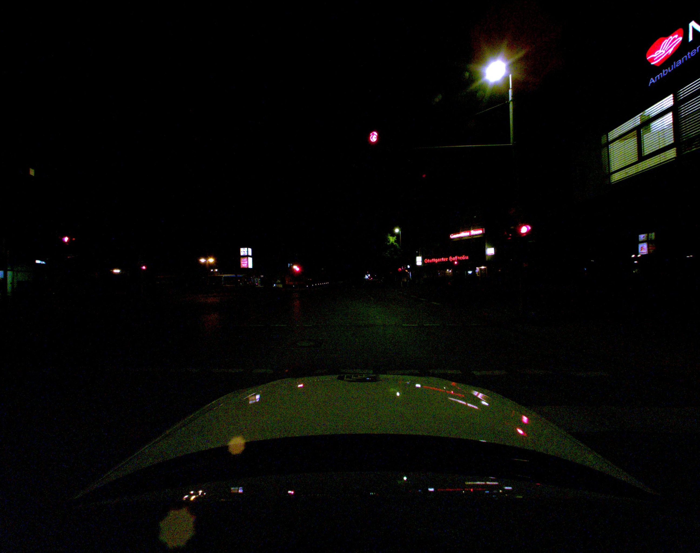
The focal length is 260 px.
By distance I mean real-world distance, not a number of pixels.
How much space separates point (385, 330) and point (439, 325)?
194 cm

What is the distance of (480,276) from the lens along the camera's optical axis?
3704 centimetres

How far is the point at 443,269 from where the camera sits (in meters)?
43.3

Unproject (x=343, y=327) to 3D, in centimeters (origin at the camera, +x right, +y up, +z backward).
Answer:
(-33, -157, -783)

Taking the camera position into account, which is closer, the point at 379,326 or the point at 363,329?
the point at 363,329

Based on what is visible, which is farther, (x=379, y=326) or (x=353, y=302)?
(x=353, y=302)

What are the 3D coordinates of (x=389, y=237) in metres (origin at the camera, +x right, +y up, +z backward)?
(5.02, 5.35, -37.99)

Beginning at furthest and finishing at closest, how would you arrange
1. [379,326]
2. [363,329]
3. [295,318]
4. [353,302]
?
[353,302], [295,318], [379,326], [363,329]

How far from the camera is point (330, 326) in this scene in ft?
26.5

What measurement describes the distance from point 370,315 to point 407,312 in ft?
5.86

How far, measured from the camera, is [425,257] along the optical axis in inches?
1586

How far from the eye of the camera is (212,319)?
10448mm

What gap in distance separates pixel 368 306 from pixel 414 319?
4.38m

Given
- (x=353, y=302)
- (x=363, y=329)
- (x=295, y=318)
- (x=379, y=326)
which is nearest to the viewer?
(x=363, y=329)

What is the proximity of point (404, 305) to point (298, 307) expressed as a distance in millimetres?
5547

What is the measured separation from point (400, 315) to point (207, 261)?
1041 inches

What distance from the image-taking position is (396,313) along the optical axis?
433 inches

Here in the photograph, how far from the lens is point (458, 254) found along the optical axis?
3592 cm

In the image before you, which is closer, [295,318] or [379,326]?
[379,326]

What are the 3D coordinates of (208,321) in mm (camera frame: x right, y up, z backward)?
(-5435, -1719, -9713)

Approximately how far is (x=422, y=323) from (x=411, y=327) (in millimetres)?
782

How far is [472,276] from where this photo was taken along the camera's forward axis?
36.7 metres

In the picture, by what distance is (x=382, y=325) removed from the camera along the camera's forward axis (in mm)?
8218
